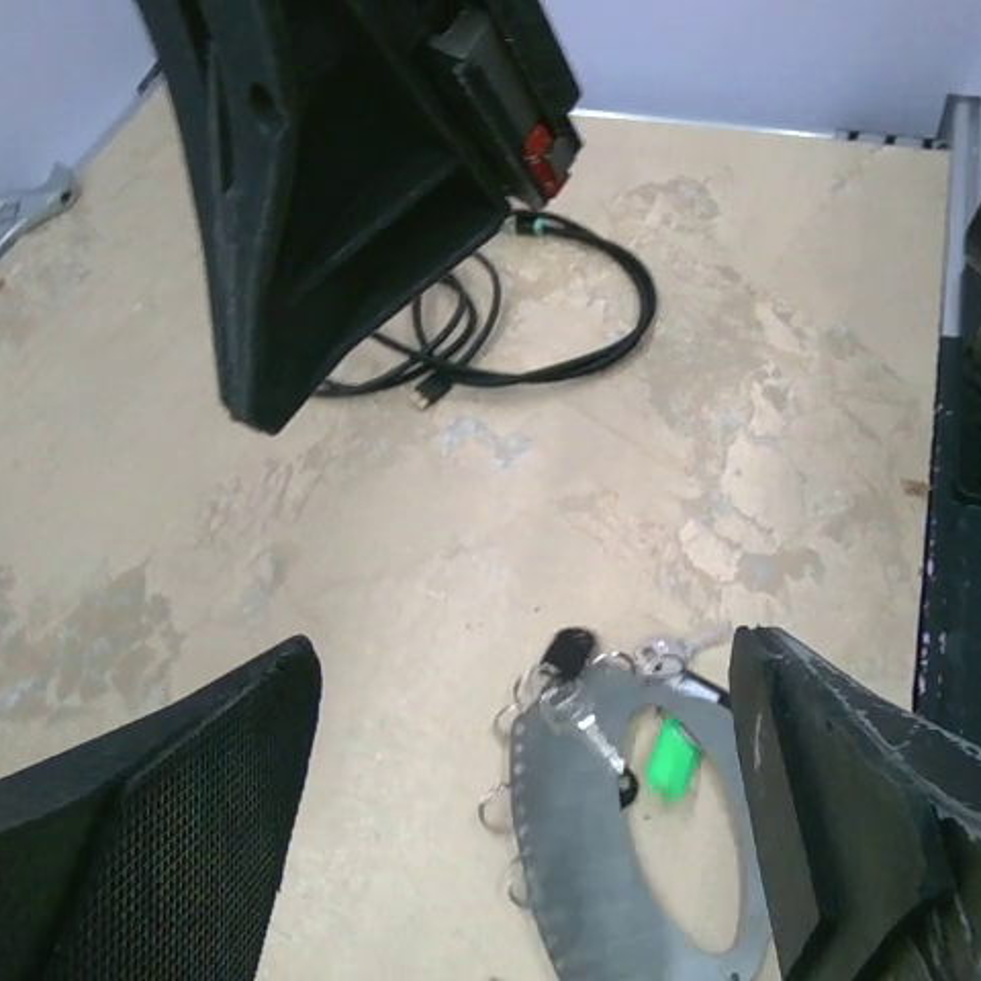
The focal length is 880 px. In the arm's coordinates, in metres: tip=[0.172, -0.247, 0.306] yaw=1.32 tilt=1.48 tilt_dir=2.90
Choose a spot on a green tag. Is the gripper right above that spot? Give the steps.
Green tag: at (675, 757)
Going straight down, the gripper lands at: (623, 946)
Offset right in the image: about 0.028 m
Offset up in the image: about 0.083 m
Image right, in the arm's axes = (cos(yaw), sin(yaw)) = (cos(1.32), sin(1.32)) = (0.248, 0.969)
Image up, in the arm's axes = (-sin(yaw), cos(yaw)) = (-0.969, 0.248)
Move = offset right * image right + offset up * image up = 0.028 * (0.248, 0.969) + 0.083 * (-0.969, 0.248) = (-0.073, 0.048) m
Goal = tip + move = (0.172, -0.247) + (-0.073, 0.048) = (0.099, -0.199) m
Length of the move = sqrt((-0.073)^2 + 0.048^2) = 0.087 m
Lined up (within 0.02 m)? 0.087 >= 0.02, so no
